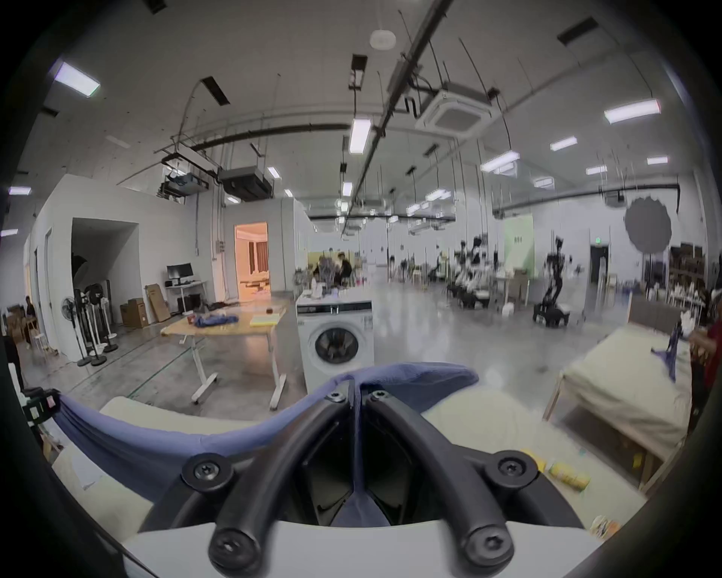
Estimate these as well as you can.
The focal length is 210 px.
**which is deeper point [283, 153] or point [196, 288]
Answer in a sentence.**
The more distant is point [283, 153].

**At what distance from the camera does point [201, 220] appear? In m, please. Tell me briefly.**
4.90 m, roughly.

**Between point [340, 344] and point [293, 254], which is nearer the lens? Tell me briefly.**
Looks like point [340, 344].

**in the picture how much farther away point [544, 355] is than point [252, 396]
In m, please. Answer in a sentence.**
Point [544, 355] is 0.32 m farther back.

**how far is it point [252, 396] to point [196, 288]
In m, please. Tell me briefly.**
Roughly 5.13 m.

